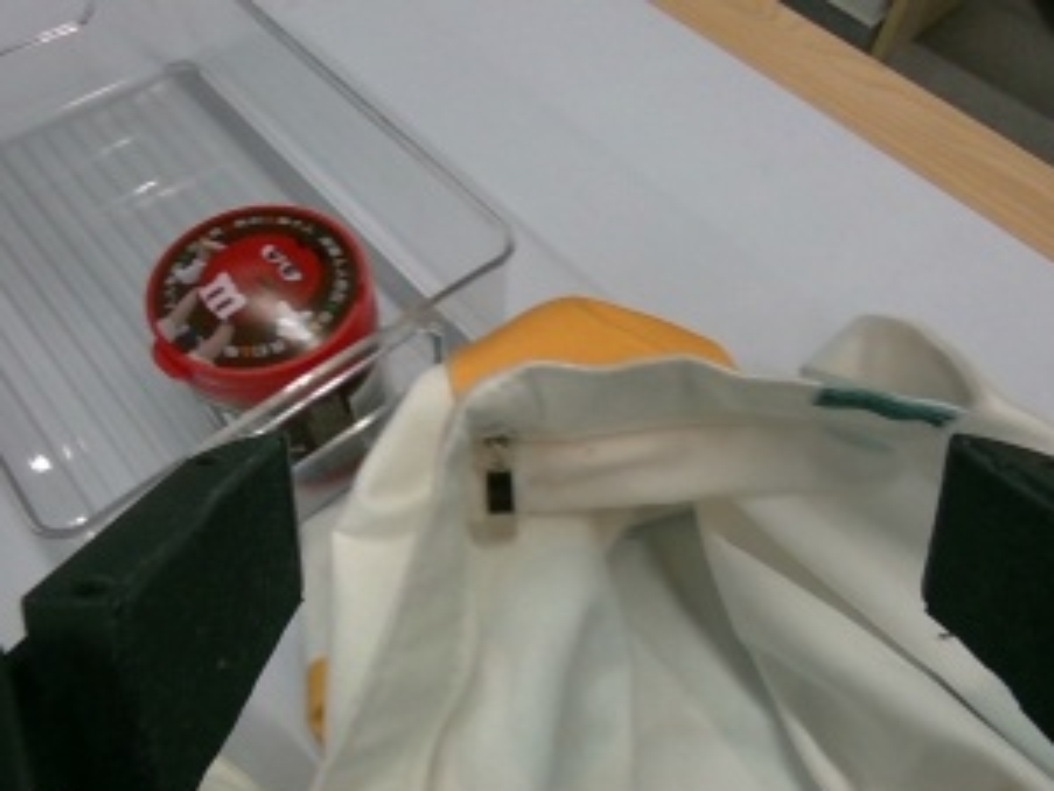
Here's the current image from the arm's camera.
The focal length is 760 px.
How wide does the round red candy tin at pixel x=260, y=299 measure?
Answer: 67 millimeters
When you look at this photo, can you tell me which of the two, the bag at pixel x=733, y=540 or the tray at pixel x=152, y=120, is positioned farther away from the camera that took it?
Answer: the tray
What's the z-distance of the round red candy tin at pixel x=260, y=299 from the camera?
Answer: 218 millimeters
